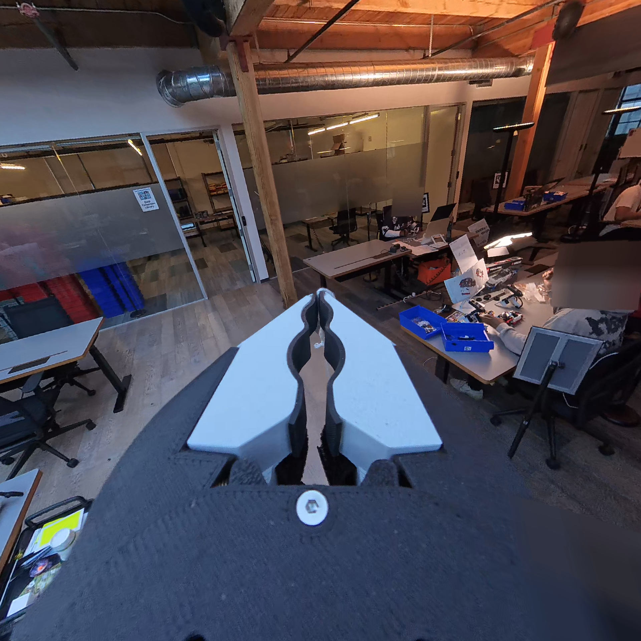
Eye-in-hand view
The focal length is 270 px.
- What's the depth of the spot at pixel (x=461, y=46) in this frame?
A) 8.8 m
B) 4.8 m
- B) 4.8 m
- Depth-wise, how much farther is the spot at pixel (x=229, y=307) than the spot at pixel (x=60, y=322)?
A) 0.9 m
B) 1.5 m
- B) 1.5 m
- Along the camera's optical axis, how much farther is the spot at pixel (x=188, y=215) than the spot at pixel (x=377, y=591)?
A) 4.9 m
B) 7.6 m
C) 3.2 m
- A) 4.9 m
- Find the depth of the printed sign seen at (x=146, y=199).
A) 7.5 m
B) 3.7 m
- B) 3.7 m
- depth from camera for the spot at pixel (x=480, y=357)
A) 1.7 m
B) 3.4 m
- A) 1.7 m
- How far away from the viewer does the spot at pixel (x=446, y=251) sit?
A) 6.4 m
B) 3.8 m
C) 10.9 m
- B) 3.8 m
- Tell me how far it is between the spot at pixel (x=60, y=322) and the printed sign seen at (x=146, y=199).
A) 4.0 m
B) 2.8 m
C) 1.9 m
D) 5.7 m
- C) 1.9 m
